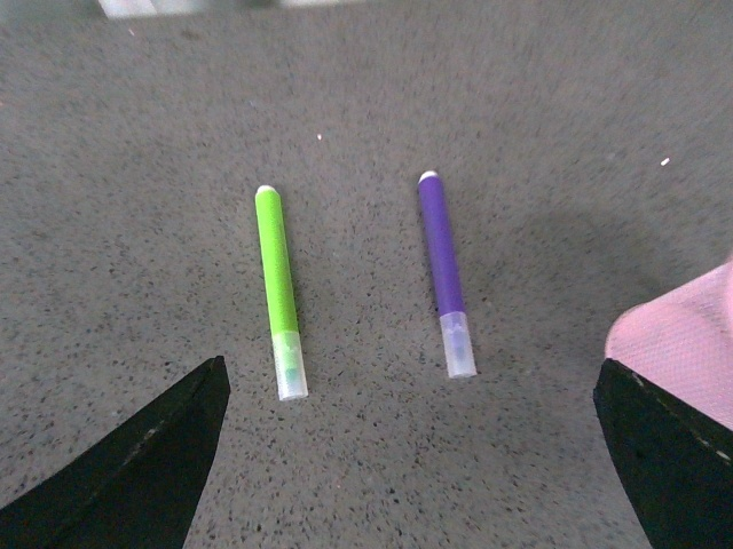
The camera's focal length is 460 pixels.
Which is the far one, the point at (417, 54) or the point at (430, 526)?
the point at (417, 54)
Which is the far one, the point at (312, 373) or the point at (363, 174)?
the point at (363, 174)
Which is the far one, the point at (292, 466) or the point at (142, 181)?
the point at (142, 181)
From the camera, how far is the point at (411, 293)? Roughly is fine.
12 inches
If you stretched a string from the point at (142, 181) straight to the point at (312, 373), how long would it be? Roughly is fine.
7 inches
